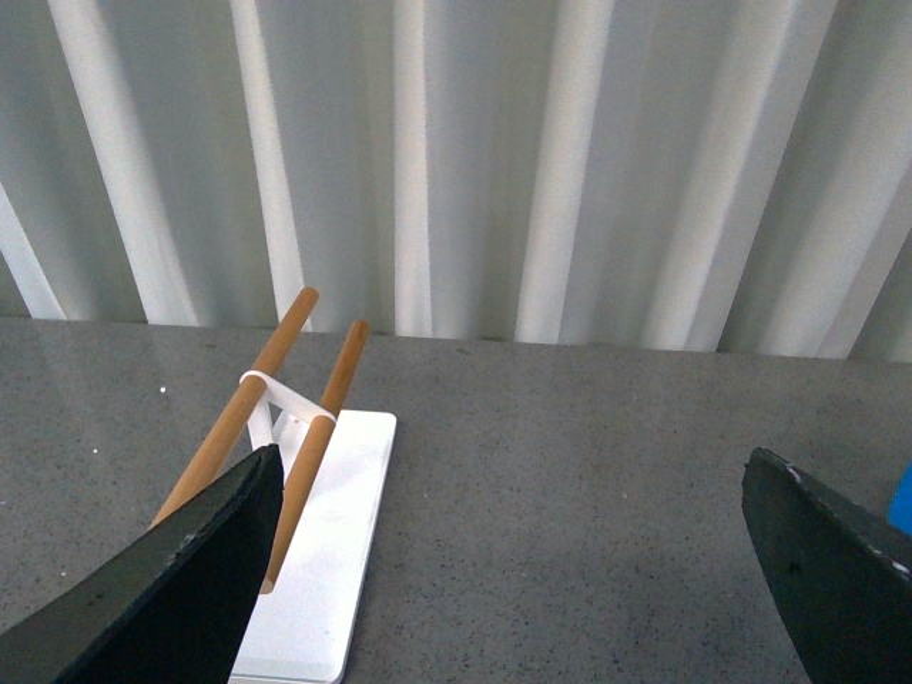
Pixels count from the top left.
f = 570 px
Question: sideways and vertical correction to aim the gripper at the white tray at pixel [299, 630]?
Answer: 10.8 cm left and 26.5 cm down

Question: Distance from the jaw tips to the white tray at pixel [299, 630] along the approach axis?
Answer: 14.6 cm

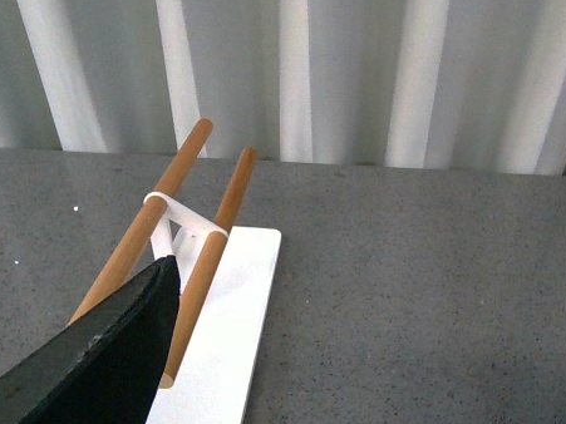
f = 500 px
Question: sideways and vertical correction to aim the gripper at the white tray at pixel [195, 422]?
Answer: 10.8 cm left and 26.7 cm down

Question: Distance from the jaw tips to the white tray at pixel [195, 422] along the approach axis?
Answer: 14.5 cm

